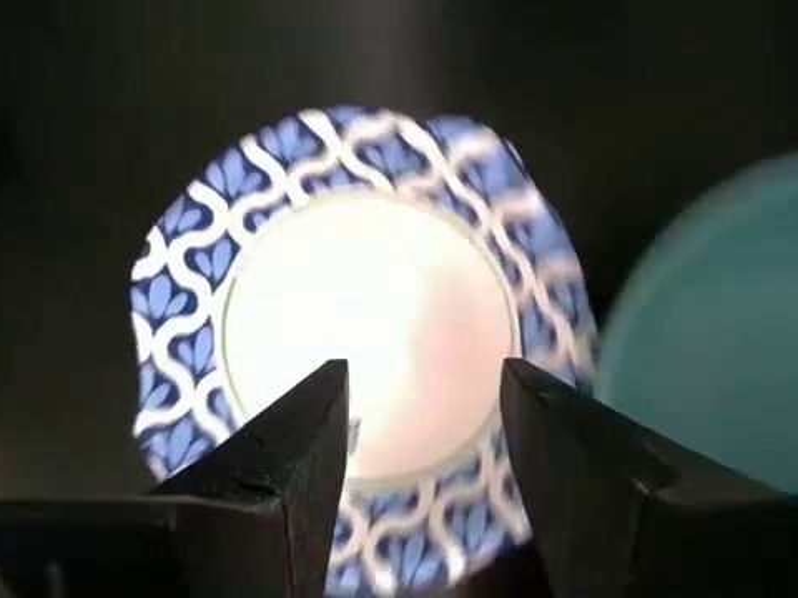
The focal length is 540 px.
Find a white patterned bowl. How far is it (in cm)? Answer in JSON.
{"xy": [361, 243], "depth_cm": 24.2}
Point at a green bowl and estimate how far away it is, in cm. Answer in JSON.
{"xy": [760, 362], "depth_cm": 21.2}
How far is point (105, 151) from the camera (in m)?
0.265
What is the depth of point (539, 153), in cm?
23.4
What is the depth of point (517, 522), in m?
0.195
